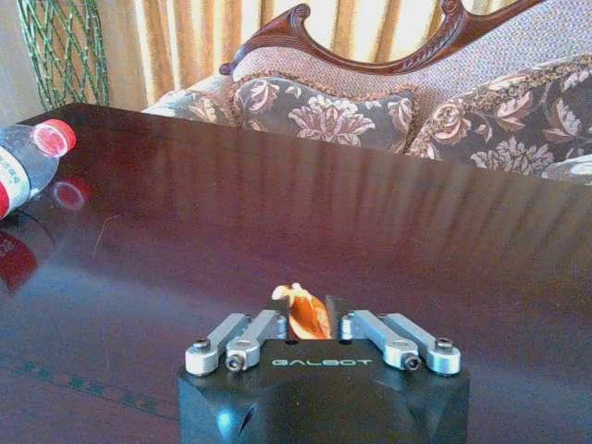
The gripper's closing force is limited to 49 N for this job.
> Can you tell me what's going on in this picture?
A black and silver gripper is over a dark, glossy wooden table with a small orange and white piece between its fingers, while a plastic bottle lies to the left and a patterned sofa stands behind.
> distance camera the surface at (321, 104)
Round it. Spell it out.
one hundred thirty-six centimetres
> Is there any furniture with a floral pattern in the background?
Yes, the sofa behind the table has floral cushions.
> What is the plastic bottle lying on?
The plastic bottle is lying on the dark, glossy table.
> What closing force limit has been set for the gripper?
The closing force limit is 49 N.
